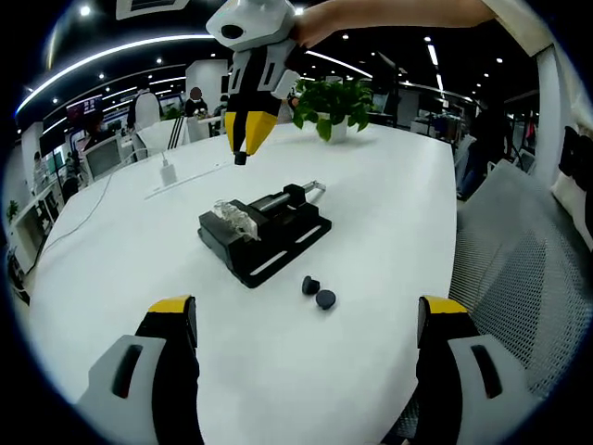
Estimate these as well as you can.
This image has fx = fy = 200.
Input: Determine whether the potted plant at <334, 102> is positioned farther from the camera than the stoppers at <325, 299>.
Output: Yes
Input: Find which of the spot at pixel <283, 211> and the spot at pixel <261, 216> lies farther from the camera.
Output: spot at pixel <283, 211>
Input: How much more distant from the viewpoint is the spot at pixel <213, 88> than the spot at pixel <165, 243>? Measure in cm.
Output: 417.0
